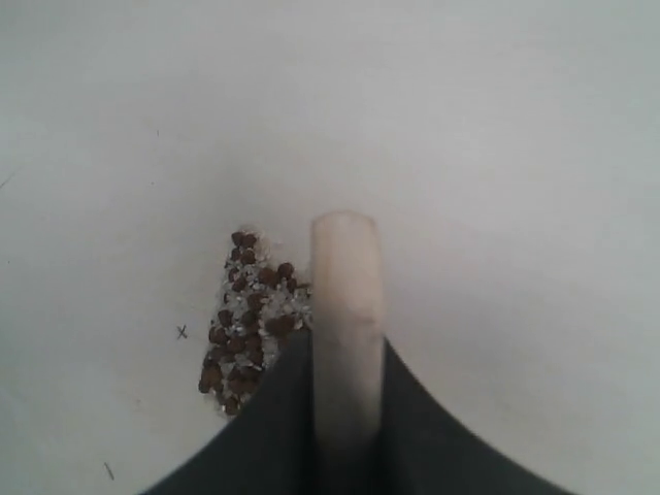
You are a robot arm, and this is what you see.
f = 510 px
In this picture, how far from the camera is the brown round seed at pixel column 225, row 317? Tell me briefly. 24.5 cm from the camera.
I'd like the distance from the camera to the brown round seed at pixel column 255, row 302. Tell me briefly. 23.1 cm, roughly.
